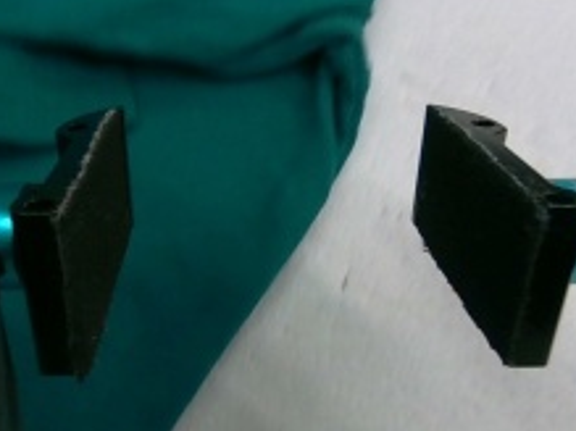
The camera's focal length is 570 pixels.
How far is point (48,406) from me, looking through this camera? 4.3 in
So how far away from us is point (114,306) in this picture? 4.9 in
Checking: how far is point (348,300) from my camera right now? 5.3 in
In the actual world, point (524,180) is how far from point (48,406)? 3.7 in
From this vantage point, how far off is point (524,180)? 3.3 in
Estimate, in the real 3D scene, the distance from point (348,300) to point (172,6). 3.9 in
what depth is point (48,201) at 2.9 in
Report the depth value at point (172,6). 6.5 in
